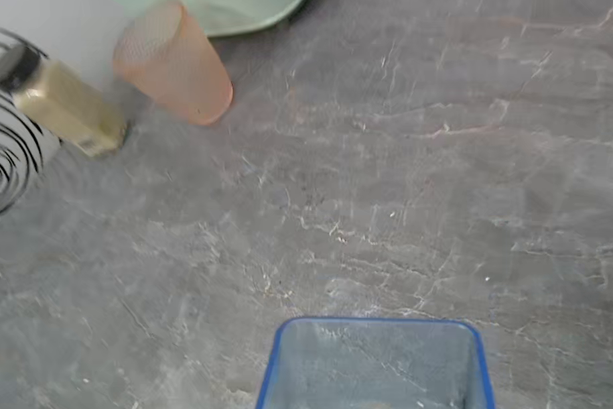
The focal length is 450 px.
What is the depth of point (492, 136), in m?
0.291
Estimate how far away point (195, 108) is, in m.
0.396
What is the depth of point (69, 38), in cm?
53.8
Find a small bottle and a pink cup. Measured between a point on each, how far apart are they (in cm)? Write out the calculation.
Small bottle: pixel (64, 100), depth ≈ 40.6 cm
Pink cup: pixel (172, 62), depth ≈ 35.3 cm
Gap across the image ≈ 12.1 cm
Depth gap = 40.6 − 35.3 = 5.3 cm
Straight-line distance = √(gap across the image² + depth gap²) = √(12.1² + 5.3²) = 13.2 cm
